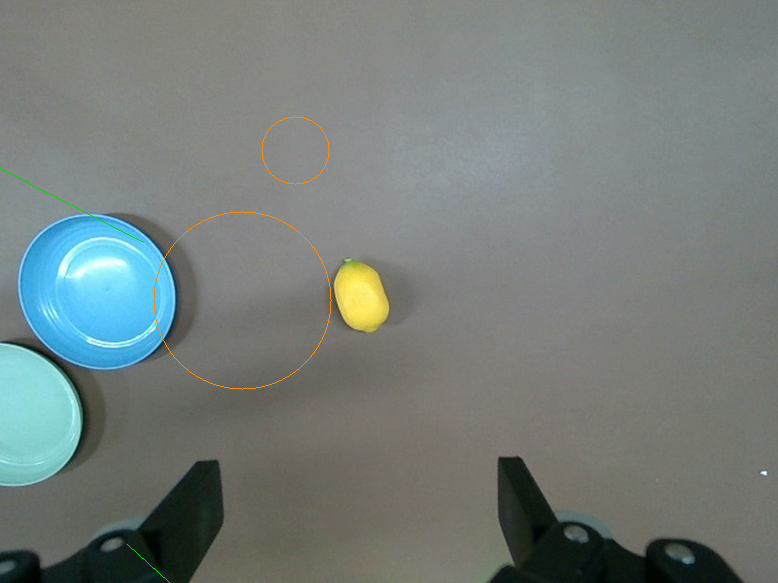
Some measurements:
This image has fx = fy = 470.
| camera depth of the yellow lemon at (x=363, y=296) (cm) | 54.3 |
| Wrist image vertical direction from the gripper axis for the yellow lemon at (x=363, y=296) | up |
